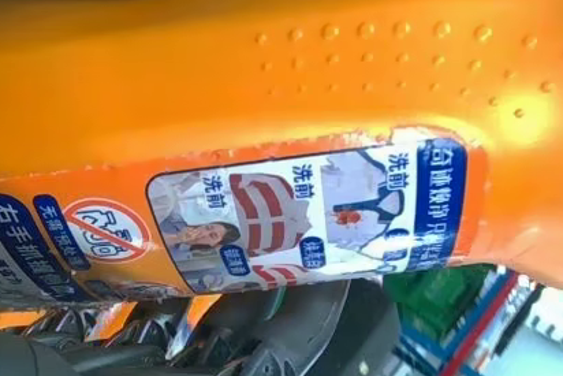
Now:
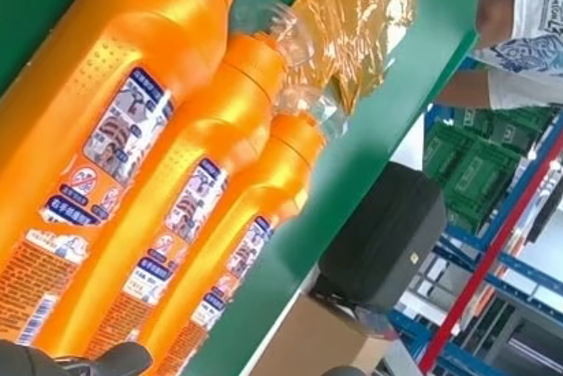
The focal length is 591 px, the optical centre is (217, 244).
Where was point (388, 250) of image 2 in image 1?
[335, 358]
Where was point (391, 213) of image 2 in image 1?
[341, 320]
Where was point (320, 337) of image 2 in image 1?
out of view
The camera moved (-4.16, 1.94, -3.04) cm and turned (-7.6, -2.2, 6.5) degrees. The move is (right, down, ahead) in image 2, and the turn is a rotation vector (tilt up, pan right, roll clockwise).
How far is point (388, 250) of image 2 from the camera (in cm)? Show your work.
In image 1: (335, 358)
Lens distortion: small
With the camera's turn undone = (335, 358) rotated by (7.6, 2.2, -6.5) degrees = (365, 264)
Parallax in x = 365 − 388 = -23 px
Pixels from centre = 365 − 217 = 148 px
Depth = (focal length × move right − pixels from centre × move ahead) ÷ parallax = (591 × (-4.16) − 148 × (-3.04)) ÷ (-23) = (-2458.56 − (-449.92)) ÷ (-23) = -2008.64 ÷ (-23) = 87.3 cm
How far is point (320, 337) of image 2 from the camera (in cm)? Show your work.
In image 1: out of view, so can't triangulate
Depth by eye ≈ 89.1 cm
